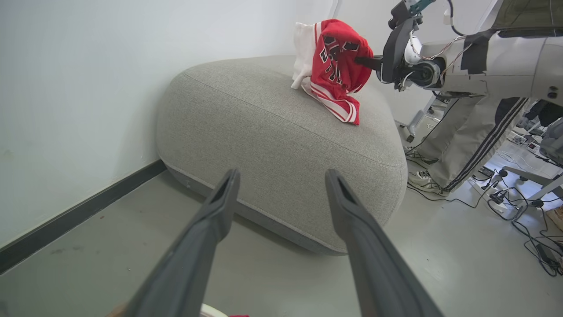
(1) does the grey sofa near x=273, y=128 exceed 20 cm in distance from the camera
Return JSON.
Solution: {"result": true}
(2) Tell me how far it is between point x=434, y=15 and point x=61, y=274. Measure in centimeters. Return JSON.
Solution: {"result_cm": 209.5}
(3) How far into the scene is point x=61, y=130, counting from the camera? Measure in centimeters. Return JSON.
Solution: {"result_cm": 32.9}
(4) How far apart, point to point, are the grey sofa near x=273, y=128 and point x=61, y=130? Measure in centimeters. Return JSON.
Solution: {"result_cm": 36.5}
